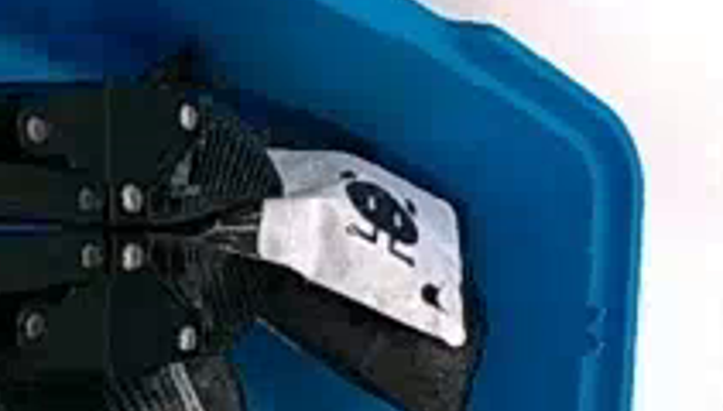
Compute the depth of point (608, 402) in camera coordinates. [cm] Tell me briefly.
The distance from the camera to point (608, 402) is 21.0 centimeters.
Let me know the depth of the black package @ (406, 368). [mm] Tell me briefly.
Looking through the camera, the black package @ (406, 368) is about 202 millimeters away.
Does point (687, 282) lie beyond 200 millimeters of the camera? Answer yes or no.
Yes
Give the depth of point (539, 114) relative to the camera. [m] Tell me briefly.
In camera coordinates, point (539, 114) has a depth of 0.224 meters.
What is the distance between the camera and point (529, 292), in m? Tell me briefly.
From where the picture was taken, point (529, 292) is about 0.240 meters away.
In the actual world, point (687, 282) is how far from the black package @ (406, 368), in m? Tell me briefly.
The distance separating point (687, 282) and the black package @ (406, 368) is roughly 0.231 meters.
